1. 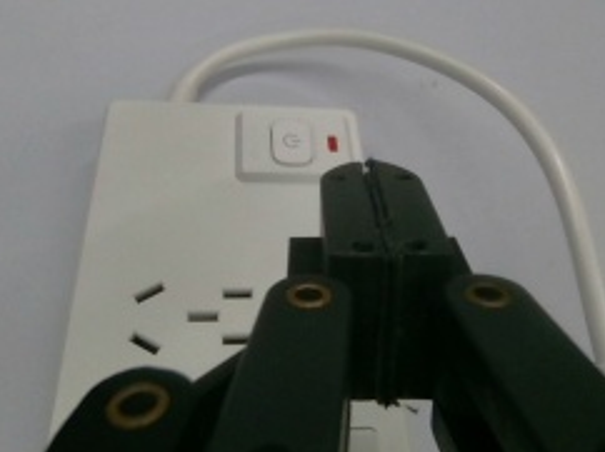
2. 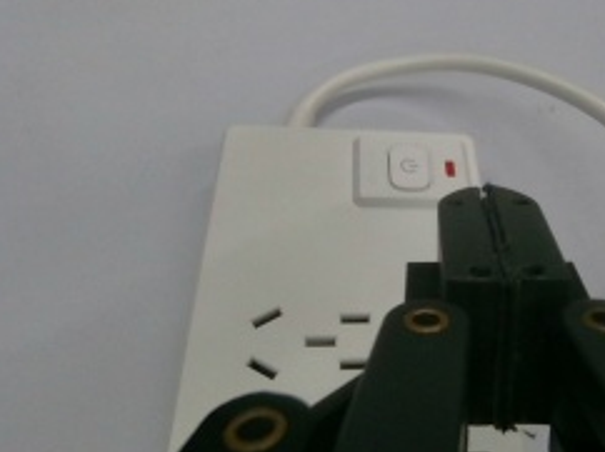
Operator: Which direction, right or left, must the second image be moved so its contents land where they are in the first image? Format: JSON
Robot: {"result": "left"}
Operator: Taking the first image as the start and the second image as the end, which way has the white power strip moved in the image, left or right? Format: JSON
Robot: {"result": "right"}
